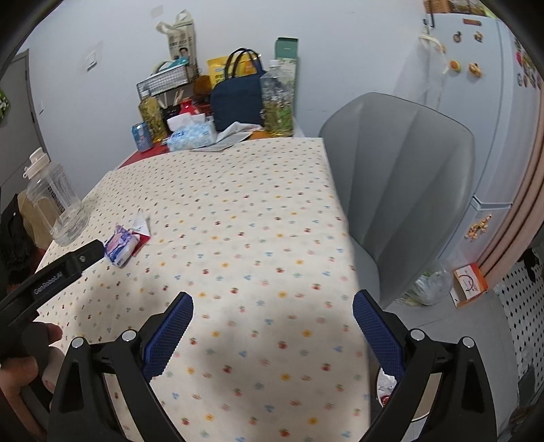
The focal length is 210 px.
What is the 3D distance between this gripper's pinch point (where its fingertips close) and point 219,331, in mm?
100

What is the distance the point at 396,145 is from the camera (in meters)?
0.45

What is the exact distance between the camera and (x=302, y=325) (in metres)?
0.19

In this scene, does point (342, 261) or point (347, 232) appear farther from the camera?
point (347, 232)

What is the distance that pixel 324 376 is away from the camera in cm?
14.9

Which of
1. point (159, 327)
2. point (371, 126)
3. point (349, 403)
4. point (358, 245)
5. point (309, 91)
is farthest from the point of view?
point (309, 91)

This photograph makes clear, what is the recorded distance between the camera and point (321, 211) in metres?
0.31

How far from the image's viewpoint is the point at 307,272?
0.760 feet

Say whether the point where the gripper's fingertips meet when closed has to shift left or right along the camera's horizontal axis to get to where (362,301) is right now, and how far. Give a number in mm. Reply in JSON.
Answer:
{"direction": "right", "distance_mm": 46}

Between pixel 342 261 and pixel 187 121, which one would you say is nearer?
pixel 342 261

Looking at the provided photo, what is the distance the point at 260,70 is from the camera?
54.1 cm

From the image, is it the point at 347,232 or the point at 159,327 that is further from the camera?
the point at 347,232

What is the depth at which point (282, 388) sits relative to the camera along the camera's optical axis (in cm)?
14.5

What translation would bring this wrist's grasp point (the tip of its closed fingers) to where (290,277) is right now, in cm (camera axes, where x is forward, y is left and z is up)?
(10.0, -2.0, -1.3)

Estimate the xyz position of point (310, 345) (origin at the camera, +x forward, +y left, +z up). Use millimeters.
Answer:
(172, -36, -105)

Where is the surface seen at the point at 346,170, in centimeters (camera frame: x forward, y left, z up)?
(57.9, -22.5, 18.7)

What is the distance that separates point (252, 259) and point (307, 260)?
0.216 ft

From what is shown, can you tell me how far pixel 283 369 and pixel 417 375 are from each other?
14.3 cm

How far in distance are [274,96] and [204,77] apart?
1.675 feet

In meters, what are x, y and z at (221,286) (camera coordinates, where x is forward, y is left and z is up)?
(0.226, 0.057, -0.060)

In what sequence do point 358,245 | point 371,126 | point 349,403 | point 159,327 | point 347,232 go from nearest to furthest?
point 159,327
point 349,403
point 347,232
point 371,126
point 358,245

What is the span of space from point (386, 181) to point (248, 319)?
0.51m

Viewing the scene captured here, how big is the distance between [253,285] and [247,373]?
9.7cm

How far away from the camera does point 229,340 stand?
0.18 m

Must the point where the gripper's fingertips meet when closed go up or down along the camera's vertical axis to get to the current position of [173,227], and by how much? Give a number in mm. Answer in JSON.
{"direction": "up", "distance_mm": 45}

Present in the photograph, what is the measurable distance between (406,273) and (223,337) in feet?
1.39

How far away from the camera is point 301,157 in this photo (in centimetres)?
44.3
